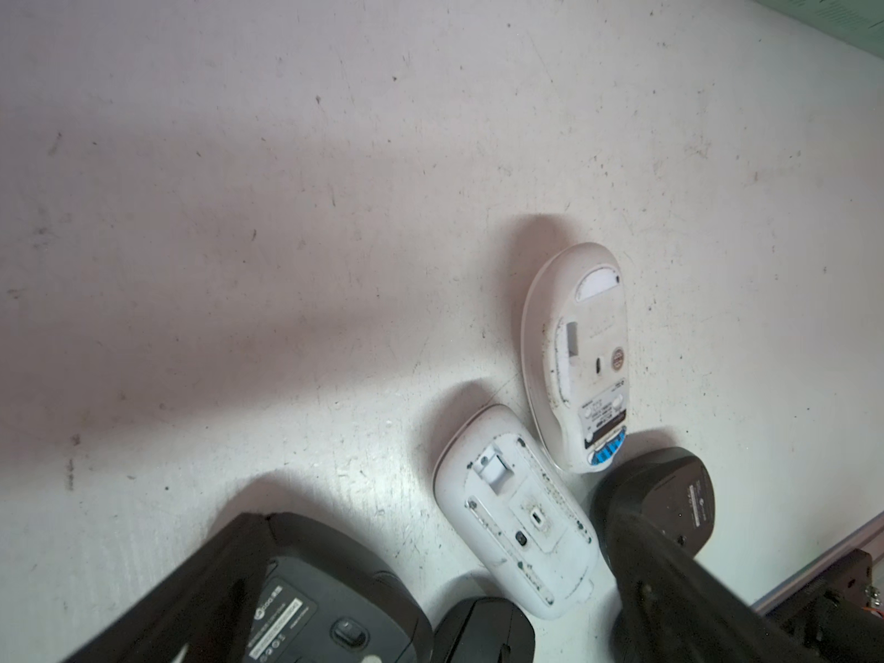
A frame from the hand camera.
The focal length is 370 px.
How far ahead of your fingertips is the black mouse seen at column 318, row 614, counting only the way the gripper faces?
14 millimeters
how far sideways is the black mouse seen at column 318, row 614 from the tool tip
Left 43 millimeters
Vertically, in the gripper's view, how far is the black mouse seen at column 318, row 614 from the jaws' center line?
Down 60 millimeters
